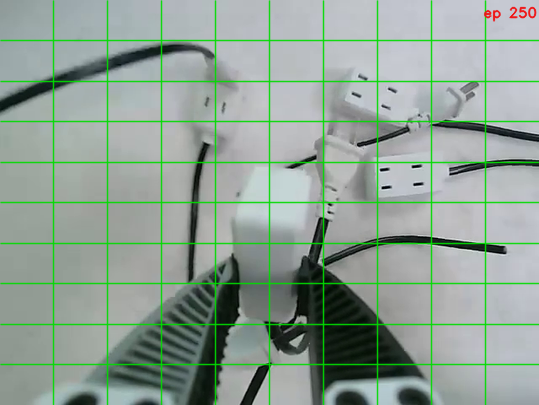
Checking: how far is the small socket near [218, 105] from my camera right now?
10.7 inches
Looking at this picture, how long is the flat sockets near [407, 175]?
2.4 inches
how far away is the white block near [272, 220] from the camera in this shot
4.2 inches
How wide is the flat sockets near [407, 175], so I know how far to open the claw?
1.1 inches
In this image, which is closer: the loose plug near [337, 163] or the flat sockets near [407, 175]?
the loose plug
